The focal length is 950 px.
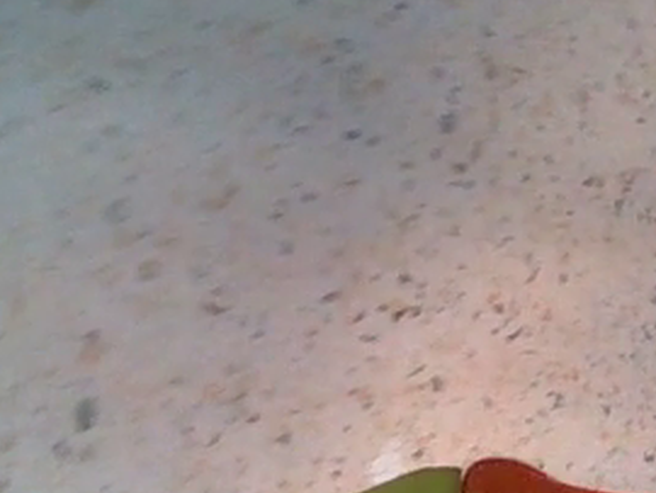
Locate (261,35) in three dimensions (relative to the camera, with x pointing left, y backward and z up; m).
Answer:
(0.011, -0.164, 0.037)

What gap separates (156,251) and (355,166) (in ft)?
0.13

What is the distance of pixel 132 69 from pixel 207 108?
0.01 m

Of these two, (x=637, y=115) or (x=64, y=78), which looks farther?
(x=637, y=115)

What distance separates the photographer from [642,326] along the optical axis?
227mm

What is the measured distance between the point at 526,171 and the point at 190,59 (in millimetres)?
78

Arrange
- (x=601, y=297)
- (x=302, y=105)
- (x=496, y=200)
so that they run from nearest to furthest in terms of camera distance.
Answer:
(x=302, y=105) → (x=496, y=200) → (x=601, y=297)

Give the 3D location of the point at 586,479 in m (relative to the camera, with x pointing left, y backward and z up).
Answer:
(-0.063, -0.227, -0.056)

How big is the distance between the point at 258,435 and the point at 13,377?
46mm

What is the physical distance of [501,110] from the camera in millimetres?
193

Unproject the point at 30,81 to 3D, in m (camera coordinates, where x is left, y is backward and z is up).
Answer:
(0.045, -0.148, 0.025)

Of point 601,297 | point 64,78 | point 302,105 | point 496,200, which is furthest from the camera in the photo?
point 601,297

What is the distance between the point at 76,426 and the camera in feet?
0.53

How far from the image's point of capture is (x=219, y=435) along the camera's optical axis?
0.18 metres

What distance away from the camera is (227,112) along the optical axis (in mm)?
164

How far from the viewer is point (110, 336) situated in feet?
0.53

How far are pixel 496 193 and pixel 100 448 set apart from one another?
3.57 inches

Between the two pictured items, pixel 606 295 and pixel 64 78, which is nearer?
pixel 64 78

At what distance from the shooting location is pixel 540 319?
210mm

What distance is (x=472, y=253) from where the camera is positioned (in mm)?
196

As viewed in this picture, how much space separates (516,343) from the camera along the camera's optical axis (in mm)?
207

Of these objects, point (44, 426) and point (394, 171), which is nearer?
point (44, 426)

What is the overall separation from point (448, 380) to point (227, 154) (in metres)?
0.07
